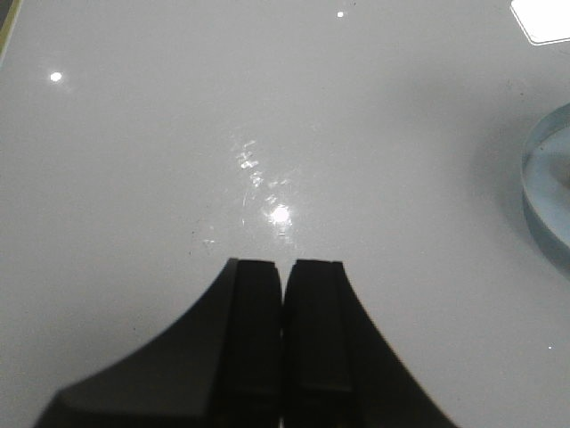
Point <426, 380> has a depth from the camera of 32 cm.
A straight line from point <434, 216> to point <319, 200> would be 10 cm long.
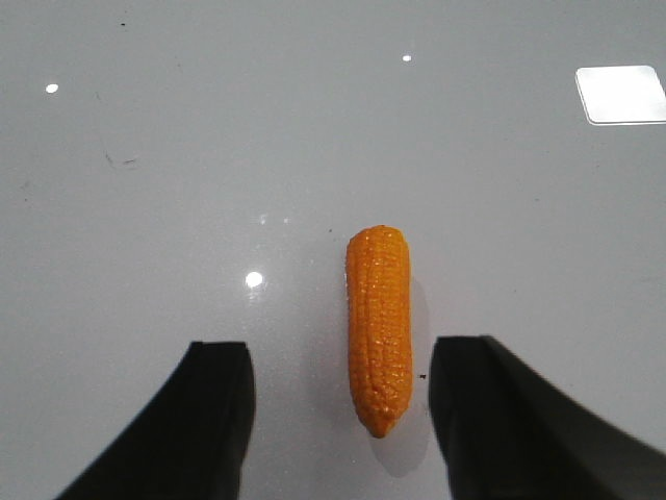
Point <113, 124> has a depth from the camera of 49 cm.
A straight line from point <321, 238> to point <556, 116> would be 23 cm long.
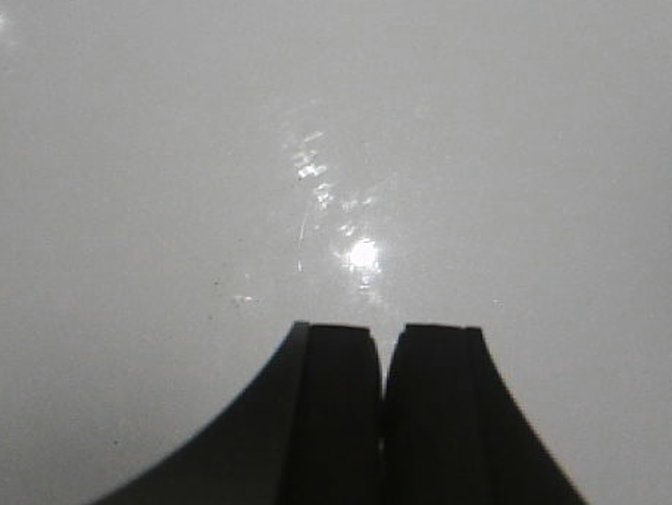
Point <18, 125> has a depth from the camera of 50 cm.
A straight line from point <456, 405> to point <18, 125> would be 48 cm long.
